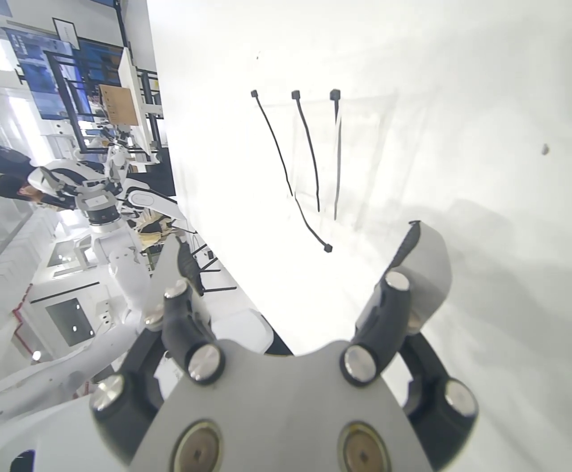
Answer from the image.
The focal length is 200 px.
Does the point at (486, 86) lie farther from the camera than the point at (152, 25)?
no

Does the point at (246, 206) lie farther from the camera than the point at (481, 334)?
yes

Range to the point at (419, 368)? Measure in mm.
77

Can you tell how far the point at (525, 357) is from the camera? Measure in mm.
96

